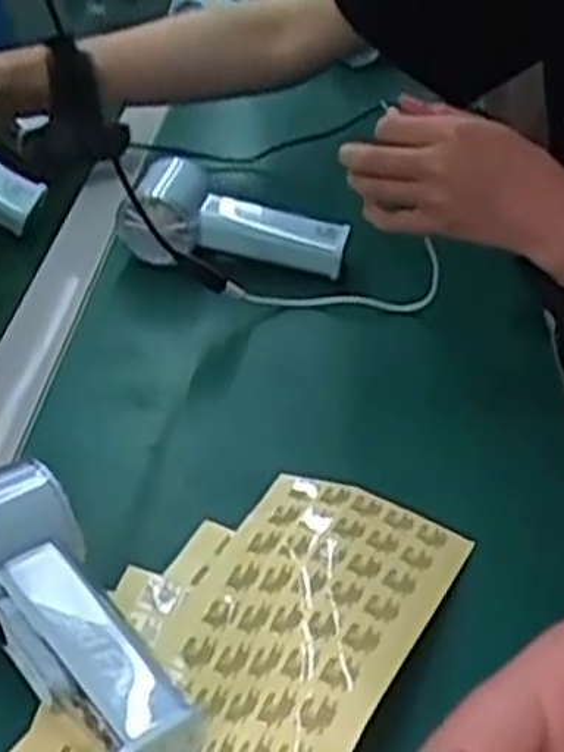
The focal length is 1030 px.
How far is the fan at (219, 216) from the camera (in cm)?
70.1
